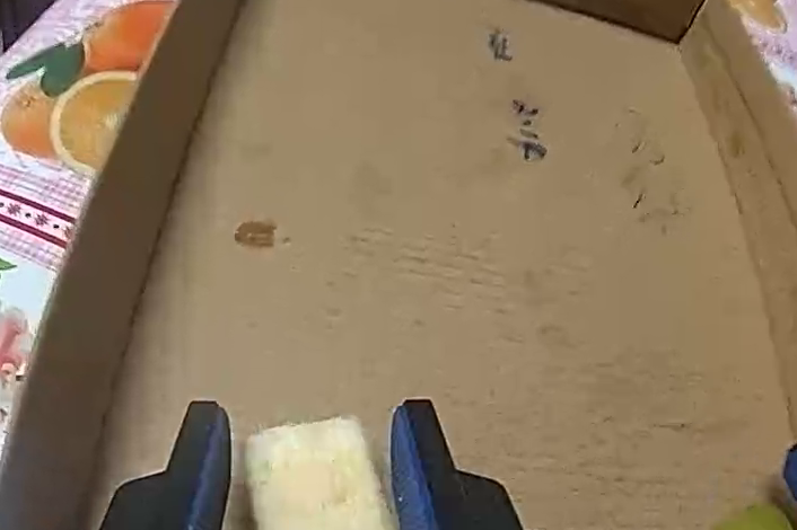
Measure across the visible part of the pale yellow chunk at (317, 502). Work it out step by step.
Real size ≈ 2.3 cm
Edge pixels: (254, 518), (381, 487)
Size in pixels = √((381 - 254)² + (518 - 487)²) = 131 px
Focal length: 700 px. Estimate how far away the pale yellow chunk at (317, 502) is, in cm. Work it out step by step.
Depth = focal length · real size / size in pixels = 700 · 2.3 / 131 = 12.3 cm
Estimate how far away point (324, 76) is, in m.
0.225
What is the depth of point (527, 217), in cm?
19.9
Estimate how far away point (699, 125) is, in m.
0.243
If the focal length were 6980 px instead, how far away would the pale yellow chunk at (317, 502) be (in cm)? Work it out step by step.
Depth = focal length · real size / size in pixels = 6980 · 2.3 / 131 = 122.5 cm
